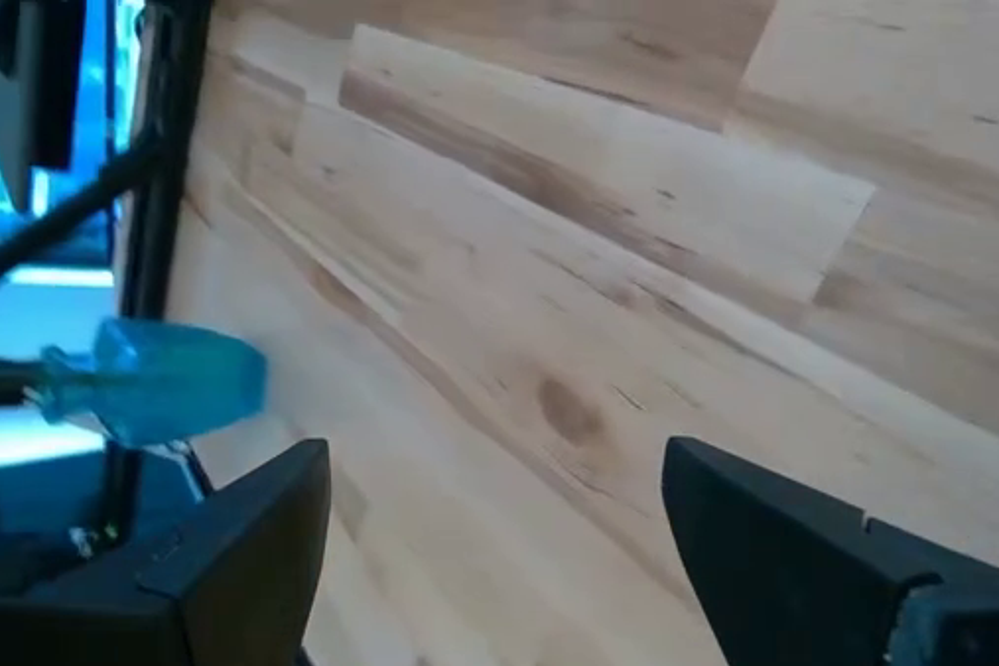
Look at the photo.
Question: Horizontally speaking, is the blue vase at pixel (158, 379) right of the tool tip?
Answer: no

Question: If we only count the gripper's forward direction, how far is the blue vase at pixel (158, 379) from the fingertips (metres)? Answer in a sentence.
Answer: Depth-wise, along the approach, the blue vase at pixel (158, 379) lies in front of the fingers by 0.270 m.

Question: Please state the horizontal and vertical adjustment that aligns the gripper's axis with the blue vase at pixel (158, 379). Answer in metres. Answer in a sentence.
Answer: The in-plane displacement from the gripper axis to the blue vase at pixel (158, 379) amounts to 0.190 m left and 0.097 m down.

